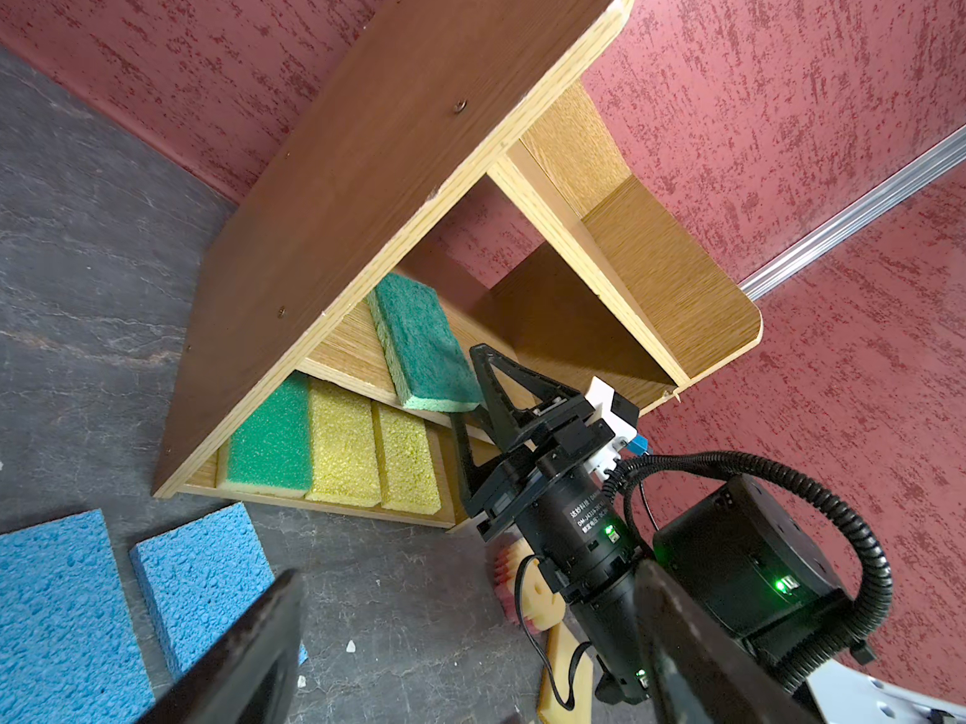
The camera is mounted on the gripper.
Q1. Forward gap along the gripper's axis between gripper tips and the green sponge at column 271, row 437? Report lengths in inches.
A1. 9.0 in

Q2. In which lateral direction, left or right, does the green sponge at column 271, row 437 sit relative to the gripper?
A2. left

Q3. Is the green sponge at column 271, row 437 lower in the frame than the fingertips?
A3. no

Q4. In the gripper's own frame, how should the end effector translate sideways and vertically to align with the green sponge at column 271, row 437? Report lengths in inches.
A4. left 6.4 in, then down 5.3 in

